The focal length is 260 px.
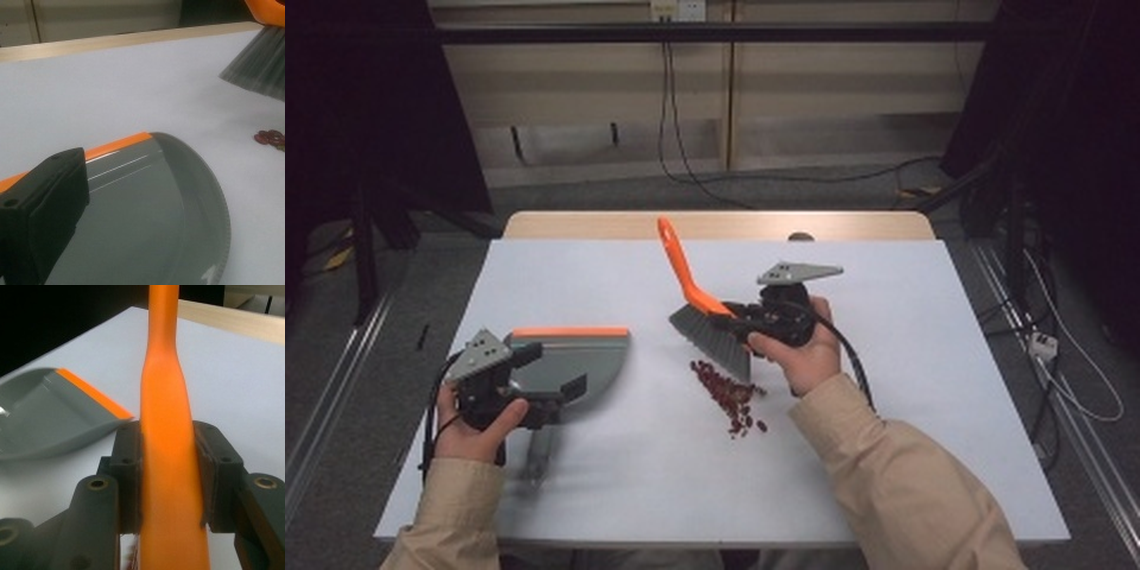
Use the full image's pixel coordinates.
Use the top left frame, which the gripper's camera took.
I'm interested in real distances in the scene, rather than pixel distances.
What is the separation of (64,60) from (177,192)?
0.845 feet

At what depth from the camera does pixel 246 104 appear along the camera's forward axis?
30.6cm

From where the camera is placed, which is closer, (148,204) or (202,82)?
(148,204)

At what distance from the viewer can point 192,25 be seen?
1.52 meters

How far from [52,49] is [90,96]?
7.34 inches

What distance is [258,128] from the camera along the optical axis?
26.9 cm

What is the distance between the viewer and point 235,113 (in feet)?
0.95

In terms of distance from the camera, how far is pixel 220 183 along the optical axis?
209mm

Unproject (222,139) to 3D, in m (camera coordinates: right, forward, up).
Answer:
(0.081, 0.252, 0.003)

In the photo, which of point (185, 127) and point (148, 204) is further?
point (185, 127)

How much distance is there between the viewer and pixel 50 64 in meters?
0.35

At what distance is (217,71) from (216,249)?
27.6 centimetres

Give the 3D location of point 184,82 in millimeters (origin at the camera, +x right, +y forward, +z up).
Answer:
(56, 337, 79)

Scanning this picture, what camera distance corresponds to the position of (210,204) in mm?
191

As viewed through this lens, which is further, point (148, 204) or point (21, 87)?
point (21, 87)

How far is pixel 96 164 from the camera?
211mm

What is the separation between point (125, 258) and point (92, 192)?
0.06 metres
